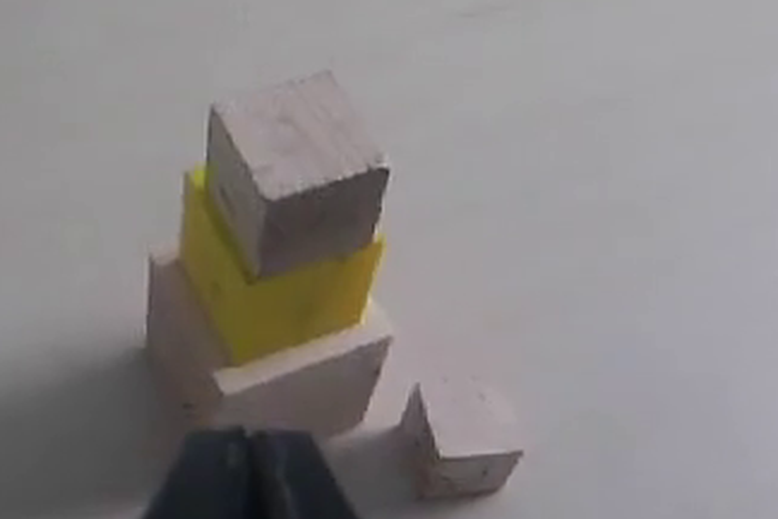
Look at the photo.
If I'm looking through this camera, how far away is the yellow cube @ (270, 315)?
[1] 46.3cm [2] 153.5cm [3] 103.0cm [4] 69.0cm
1

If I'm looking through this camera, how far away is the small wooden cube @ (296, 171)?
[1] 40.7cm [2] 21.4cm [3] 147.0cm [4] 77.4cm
1

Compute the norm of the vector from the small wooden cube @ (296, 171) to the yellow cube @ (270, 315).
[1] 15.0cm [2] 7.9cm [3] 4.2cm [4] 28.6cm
2

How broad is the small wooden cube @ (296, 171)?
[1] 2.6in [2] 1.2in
1

